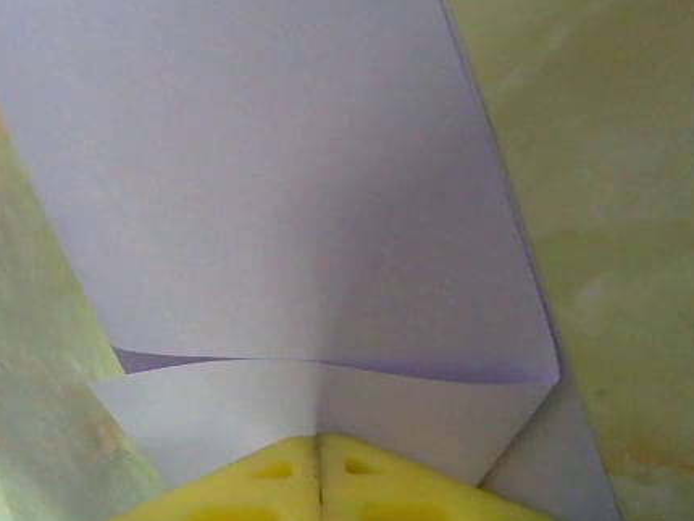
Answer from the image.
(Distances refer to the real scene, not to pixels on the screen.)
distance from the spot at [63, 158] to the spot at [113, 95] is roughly 1.1 inches
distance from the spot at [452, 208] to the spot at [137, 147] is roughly 2.2 inches
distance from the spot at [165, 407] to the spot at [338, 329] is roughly 2.4 inches
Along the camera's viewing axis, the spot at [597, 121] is 2.0 inches out.
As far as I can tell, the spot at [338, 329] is 3.2 inches from the camera.
